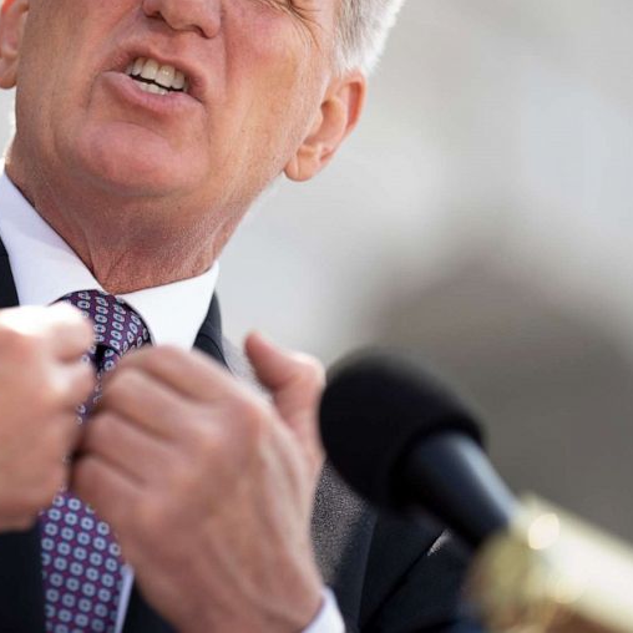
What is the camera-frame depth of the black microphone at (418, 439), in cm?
221.2
